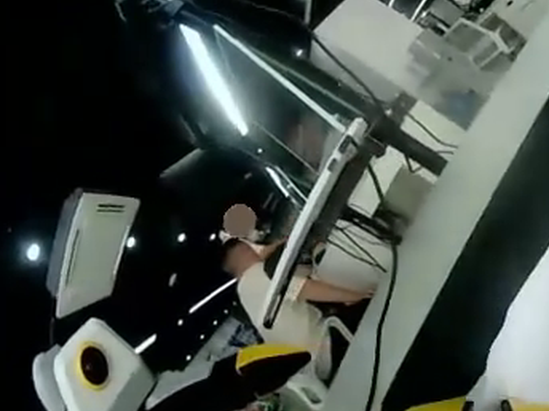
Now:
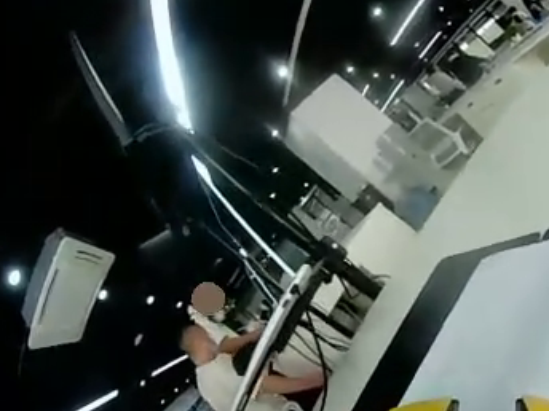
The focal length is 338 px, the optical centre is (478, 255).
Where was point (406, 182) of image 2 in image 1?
[443, 86]
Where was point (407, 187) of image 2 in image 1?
[445, 91]
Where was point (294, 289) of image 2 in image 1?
[339, 148]
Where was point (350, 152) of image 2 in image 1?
[380, 61]
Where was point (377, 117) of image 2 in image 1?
[407, 25]
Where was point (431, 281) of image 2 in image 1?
[541, 113]
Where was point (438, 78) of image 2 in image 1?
out of view
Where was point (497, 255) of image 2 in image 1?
out of view
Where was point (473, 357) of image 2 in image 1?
out of view
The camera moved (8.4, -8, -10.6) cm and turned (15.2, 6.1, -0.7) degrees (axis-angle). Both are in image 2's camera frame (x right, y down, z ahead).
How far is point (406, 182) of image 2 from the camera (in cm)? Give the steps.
In image 1: (443, 86)
Lens distortion: too large to triangulate
Depth: about 403.4 cm
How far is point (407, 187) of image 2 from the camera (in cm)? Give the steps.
In image 1: (445, 91)
Lens distortion: too large to triangulate
Depth: about 409.6 cm
